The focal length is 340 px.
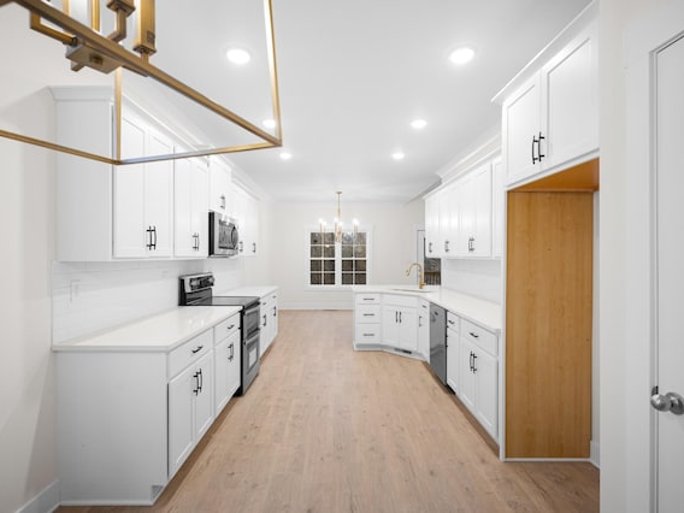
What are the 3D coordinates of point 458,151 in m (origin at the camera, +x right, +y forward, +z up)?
(1.52, 4.50, 1.38)

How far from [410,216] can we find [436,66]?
6147mm

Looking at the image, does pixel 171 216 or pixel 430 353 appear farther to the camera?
pixel 430 353

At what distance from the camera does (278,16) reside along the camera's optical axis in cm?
198

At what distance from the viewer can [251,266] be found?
6274mm

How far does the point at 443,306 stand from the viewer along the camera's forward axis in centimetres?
347

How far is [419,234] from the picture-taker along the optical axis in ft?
28.0

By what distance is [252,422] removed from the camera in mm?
2858

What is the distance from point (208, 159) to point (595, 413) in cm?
378

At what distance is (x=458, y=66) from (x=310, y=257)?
6.39 m

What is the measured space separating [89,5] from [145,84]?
2543mm

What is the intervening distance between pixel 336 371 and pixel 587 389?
251cm

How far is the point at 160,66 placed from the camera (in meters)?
2.57

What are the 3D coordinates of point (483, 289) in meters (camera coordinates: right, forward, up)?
(1.64, 4.00, -0.38)

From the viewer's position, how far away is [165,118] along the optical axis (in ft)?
10.1

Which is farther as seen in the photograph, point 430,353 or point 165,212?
point 430,353

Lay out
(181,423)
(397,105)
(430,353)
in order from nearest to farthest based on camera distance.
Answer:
(181,423), (397,105), (430,353)

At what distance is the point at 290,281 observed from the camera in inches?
333

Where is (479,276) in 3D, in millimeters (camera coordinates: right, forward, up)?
(1643, 4101, -236)

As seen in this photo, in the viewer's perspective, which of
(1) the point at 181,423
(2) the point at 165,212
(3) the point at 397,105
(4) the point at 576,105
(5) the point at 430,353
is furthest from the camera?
(5) the point at 430,353

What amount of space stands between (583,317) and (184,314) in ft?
9.88

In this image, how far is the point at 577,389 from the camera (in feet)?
7.54

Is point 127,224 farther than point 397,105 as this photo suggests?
No
